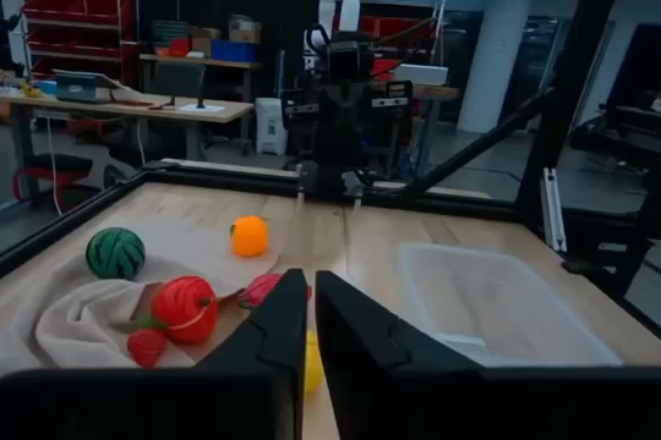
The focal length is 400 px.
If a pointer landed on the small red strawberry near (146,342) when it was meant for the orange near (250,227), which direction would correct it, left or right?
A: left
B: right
B
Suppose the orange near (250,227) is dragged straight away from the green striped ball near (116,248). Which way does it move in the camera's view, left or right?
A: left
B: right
B
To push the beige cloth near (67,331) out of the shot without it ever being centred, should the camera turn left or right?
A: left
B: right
B
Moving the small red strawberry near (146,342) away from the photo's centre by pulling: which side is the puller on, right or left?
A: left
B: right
A
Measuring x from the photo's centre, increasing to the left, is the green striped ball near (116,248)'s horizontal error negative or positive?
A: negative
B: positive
B
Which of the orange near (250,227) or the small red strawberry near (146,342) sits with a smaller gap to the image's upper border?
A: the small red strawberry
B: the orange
B
